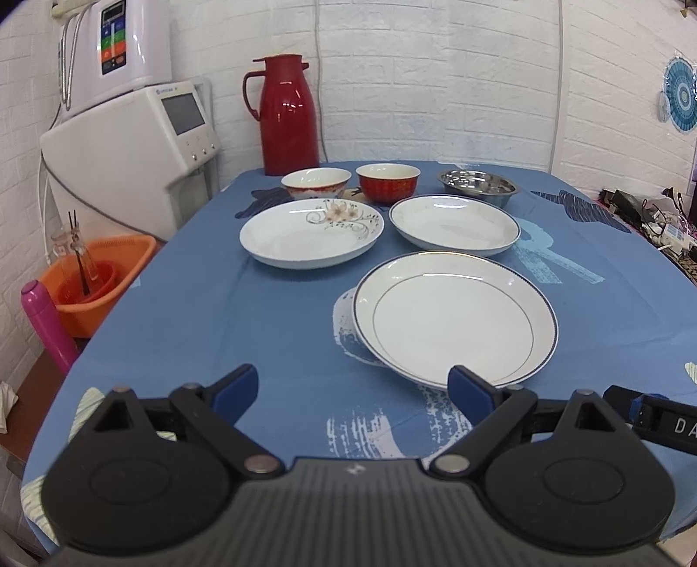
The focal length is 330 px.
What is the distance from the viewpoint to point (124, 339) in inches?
10.50

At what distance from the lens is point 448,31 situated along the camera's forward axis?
601 millimetres

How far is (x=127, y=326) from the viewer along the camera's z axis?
284mm

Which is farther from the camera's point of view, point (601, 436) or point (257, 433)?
point (257, 433)

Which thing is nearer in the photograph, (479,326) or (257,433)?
(257,433)

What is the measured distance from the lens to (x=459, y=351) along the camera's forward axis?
0.820ft

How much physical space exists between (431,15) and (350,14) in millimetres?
200

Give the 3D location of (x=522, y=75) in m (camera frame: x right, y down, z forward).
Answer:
(0.440, -0.584, 0.655)

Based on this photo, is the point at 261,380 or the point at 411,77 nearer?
the point at 261,380

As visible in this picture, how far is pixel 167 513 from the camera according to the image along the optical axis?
0.039 m

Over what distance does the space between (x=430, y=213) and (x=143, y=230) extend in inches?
25.12

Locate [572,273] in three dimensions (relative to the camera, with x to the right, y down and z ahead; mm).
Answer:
(271, -22, 352)

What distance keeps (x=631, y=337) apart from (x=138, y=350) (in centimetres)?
50.3

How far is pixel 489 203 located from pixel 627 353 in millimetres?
313

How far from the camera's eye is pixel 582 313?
29.0cm

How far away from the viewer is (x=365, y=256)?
1.268ft

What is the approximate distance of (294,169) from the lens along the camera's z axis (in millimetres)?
700

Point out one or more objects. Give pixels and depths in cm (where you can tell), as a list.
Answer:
- red thermos (285, 116): 63.2 cm
- blue-rimmed plate (453, 316): 28.1 cm
- flowered plate (312, 233): 43.0 cm
- pink bottle (46, 325)
- steel bowl (477, 186)
- red bowl (388, 182): 47.4 cm
